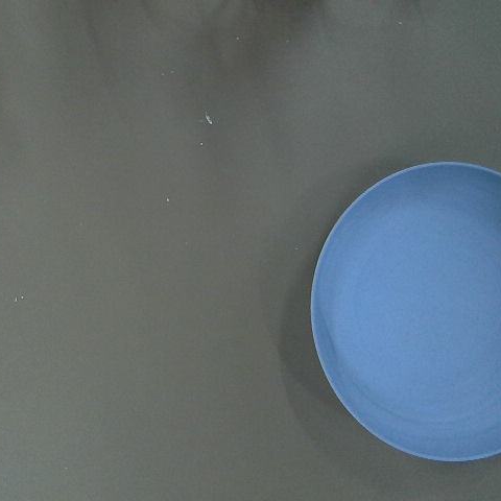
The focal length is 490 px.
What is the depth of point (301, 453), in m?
0.37
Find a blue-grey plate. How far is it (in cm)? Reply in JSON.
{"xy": [416, 289], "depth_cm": 37.6}
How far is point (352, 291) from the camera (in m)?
0.37
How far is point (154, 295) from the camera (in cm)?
36.9
